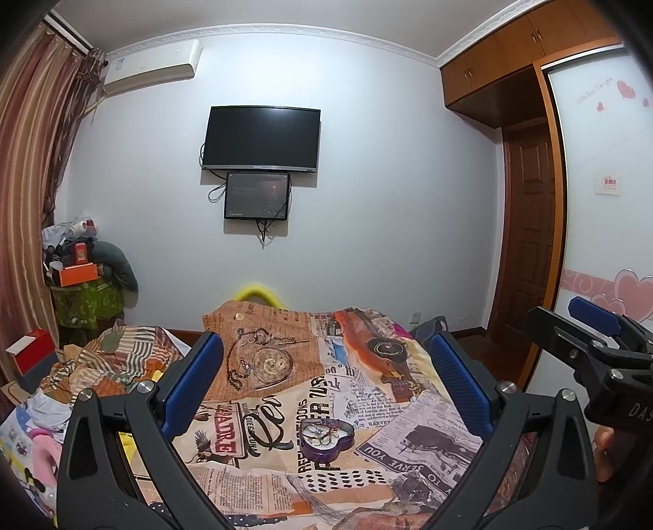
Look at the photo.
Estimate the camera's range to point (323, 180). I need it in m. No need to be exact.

1.58 m

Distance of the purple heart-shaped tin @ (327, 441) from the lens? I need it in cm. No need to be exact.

35 cm

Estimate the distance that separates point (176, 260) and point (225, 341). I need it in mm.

1016 mm

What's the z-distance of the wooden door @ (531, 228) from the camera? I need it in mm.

1526 mm

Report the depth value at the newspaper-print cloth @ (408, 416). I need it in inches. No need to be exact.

17 in

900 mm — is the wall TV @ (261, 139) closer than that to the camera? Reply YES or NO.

NO

